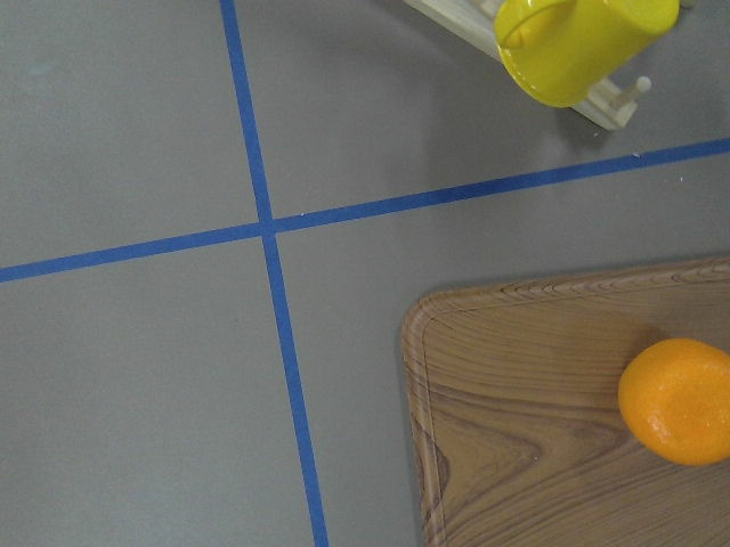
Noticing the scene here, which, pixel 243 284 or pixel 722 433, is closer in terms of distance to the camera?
pixel 722 433

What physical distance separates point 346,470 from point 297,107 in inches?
10.37

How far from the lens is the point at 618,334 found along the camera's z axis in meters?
0.362

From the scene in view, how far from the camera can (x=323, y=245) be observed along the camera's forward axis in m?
0.380

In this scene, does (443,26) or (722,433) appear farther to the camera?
(443,26)

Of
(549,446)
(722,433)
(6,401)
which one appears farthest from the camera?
(6,401)

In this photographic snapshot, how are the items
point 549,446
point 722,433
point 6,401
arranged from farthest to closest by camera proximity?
point 6,401 > point 549,446 > point 722,433

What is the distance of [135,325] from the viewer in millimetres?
385

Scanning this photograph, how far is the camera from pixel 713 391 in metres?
0.313

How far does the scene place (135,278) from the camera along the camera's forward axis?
38.5 centimetres

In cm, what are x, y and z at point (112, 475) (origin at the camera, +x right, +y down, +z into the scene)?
(-18.6, 14.7, 38.8)

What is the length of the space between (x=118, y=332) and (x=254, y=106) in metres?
0.192

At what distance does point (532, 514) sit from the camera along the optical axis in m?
0.365

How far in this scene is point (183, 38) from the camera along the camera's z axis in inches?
14.97

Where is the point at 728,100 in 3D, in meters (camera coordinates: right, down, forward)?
(0.256, -0.123, 0.370)

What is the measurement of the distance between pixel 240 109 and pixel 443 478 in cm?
29.7

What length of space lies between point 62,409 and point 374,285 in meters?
0.247

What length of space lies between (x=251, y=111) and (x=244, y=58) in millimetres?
38

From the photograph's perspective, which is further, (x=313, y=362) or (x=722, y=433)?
(x=313, y=362)

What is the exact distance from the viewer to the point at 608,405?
1.190ft

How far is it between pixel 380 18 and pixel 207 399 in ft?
0.983

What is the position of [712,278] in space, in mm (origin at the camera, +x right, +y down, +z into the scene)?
(237, 2, 360)

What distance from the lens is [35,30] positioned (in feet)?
1.259
